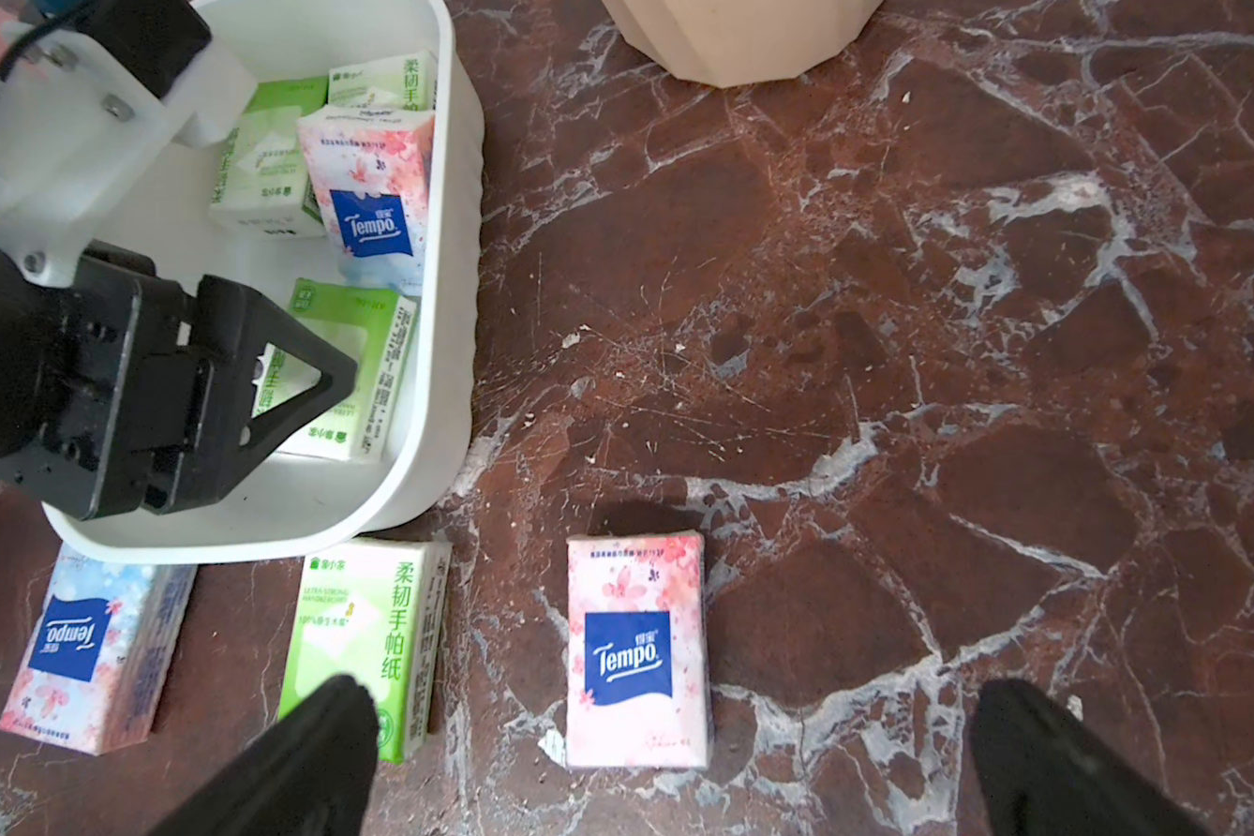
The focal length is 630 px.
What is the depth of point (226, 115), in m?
0.217
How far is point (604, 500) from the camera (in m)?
0.279
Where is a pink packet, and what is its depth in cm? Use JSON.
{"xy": [634, 577], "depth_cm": 24.0}
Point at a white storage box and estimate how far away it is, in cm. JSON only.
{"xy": [303, 22], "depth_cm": 31.4}
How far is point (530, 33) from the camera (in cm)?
35.3
